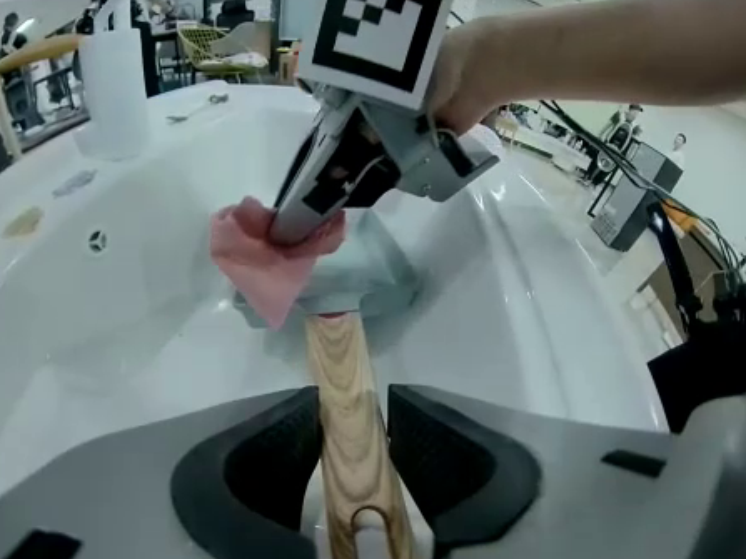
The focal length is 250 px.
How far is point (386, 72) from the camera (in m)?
0.10
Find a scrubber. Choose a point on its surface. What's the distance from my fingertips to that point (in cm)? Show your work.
Where the fingertips would meet: at (370, 378), depth: about 11.0 cm
Scrubber: at (256, 261), depth: about 18.2 cm
Ahead = object depth - fingertip depth = 18.2 - 11.0 = 7.2 cm
Right of the fingertips: about -8.1 cm
Down from the fingertips: about -5.5 cm
Distance = sqrt(ahead^2 + right^2 + down^2) = sqrt(7.2^2 + (-8.1)^2 + (-5.5)^2) = 12.2 cm
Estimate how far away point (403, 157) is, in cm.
13.5
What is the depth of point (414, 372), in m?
0.20
